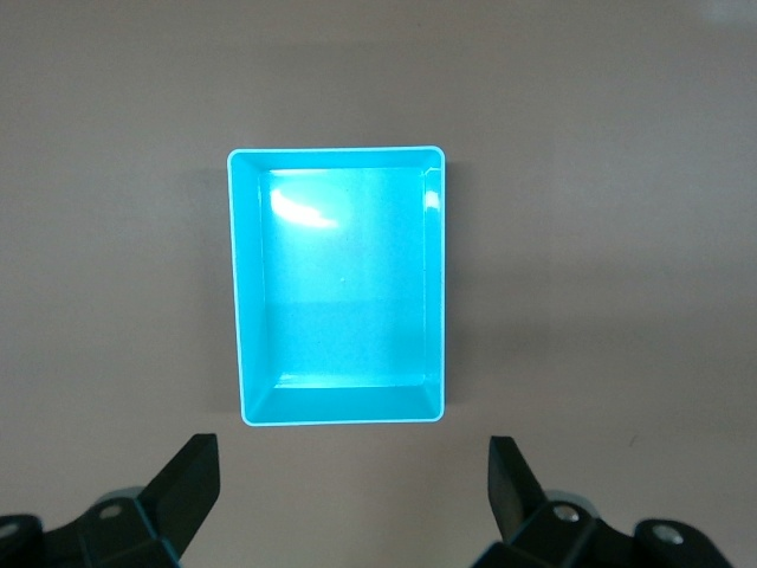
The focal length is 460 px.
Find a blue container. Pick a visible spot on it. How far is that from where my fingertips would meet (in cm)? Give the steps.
Where the fingertips would meet: at (353, 462), depth ≈ 16.4 cm
Blue container: at (344, 285), depth ≈ 62.6 cm
Forward = object depth − fingertip depth = 62.6 − 16.4 = 46.2 cm
Right of the fingertips ≈ -4.1 cm
Down from the fingertips ≈ -6.7 cm
Total distance = √(forward² + right² + down²) = √(46.2² + (-4.1)² + (-6.7)²) = 46.9 cm
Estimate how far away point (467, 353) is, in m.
0.644
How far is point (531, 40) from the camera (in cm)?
59.1
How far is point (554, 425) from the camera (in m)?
0.663
